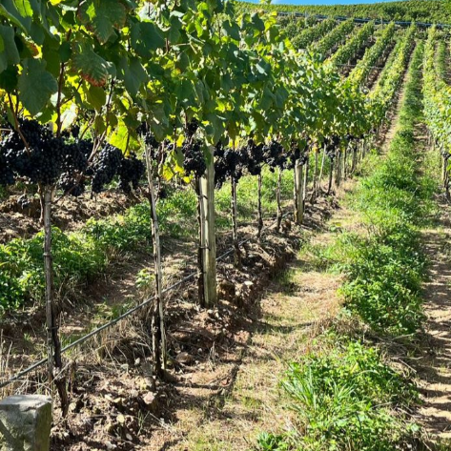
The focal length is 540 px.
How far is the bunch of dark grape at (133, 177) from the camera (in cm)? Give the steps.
Endpoints: (130, 155), (130, 194)
Real size: about 29.5 cm
Apparent size = 194 - 155 = 39 px
Depth = focal length * real size / apparent size = 540 * 29.5 / 39 = 408.5 cm
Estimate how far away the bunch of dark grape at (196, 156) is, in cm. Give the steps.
Endpoints: (193, 139), (195, 178)
Real size: about 36.7 cm
Apparent size = sqrt((195 - 193)^2 + (178 - 139)^2) = 39 px
Depth = focal length * real size / apparent size = 540 * 36.7 / 39 = 508.2 cm
